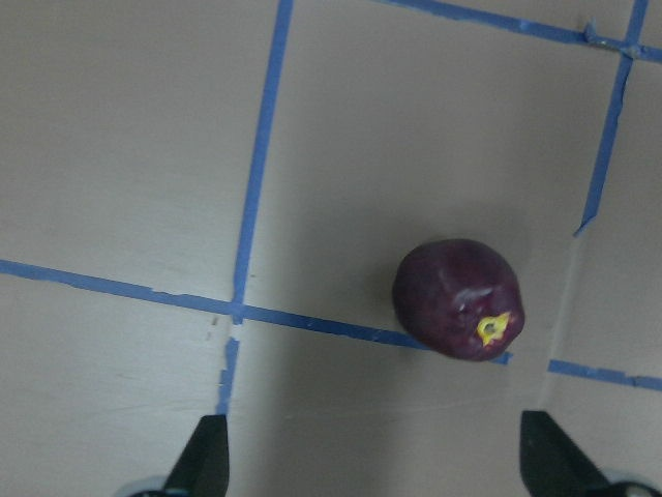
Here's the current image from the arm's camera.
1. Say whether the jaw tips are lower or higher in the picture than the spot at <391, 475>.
Higher.
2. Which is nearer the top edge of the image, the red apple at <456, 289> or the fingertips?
The red apple at <456, 289>.
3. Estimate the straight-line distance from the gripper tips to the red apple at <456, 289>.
Roughly 142 millimetres.
